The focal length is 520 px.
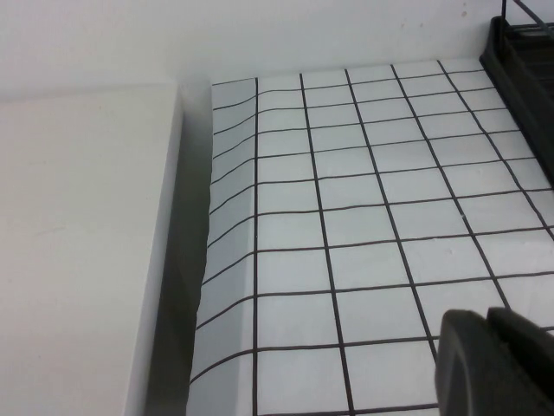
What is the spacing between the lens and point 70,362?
0.933 ft

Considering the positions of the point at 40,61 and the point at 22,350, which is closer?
the point at 22,350

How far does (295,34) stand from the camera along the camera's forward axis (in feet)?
1.647

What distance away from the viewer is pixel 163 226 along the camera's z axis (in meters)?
0.380

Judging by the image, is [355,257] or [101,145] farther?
[101,145]

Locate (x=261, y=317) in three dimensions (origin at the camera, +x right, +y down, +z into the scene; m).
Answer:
(-0.010, 0.060, 0.300)

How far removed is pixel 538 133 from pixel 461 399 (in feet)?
1.157

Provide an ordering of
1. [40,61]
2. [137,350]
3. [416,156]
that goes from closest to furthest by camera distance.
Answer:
[137,350] → [416,156] → [40,61]

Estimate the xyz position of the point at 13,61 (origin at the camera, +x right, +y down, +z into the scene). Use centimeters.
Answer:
(-25.8, -14.7, 51.6)

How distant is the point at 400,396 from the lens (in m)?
0.259

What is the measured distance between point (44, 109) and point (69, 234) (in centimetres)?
20.5

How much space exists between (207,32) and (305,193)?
215 mm

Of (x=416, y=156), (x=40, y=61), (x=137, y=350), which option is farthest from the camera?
(x=40, y=61)

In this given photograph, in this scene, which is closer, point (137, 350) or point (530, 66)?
point (137, 350)

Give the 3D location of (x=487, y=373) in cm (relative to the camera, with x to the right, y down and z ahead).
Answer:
(3.3, 2.6, 8.5)

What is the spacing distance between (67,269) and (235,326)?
0.397ft

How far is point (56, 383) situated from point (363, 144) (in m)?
0.276

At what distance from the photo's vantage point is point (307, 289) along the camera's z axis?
1.025 ft

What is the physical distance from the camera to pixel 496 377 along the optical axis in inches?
3.29

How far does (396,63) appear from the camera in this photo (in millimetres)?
524

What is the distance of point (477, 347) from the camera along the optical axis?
94 millimetres

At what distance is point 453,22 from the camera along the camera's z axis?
0.496 meters
